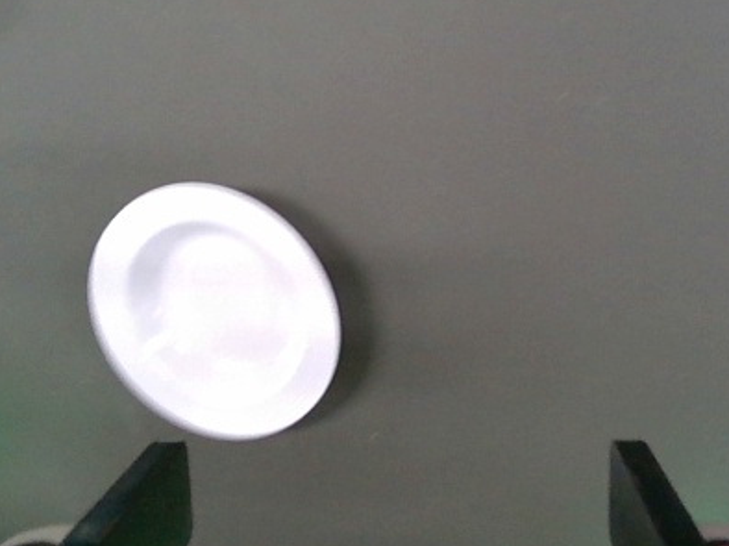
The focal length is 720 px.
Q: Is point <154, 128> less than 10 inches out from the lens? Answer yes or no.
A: No.
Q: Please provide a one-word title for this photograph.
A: Tableware
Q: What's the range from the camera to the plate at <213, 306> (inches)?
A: 24.4 inches.
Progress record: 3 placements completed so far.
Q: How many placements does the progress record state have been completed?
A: 3 placements
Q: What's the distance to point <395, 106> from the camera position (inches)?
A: 20.3 inches.
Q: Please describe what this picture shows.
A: A round white dish rests on a plain grey surface, with two dark gripper fingers visible at the lower edge of the view.
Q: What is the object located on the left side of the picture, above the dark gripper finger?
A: A white round plate
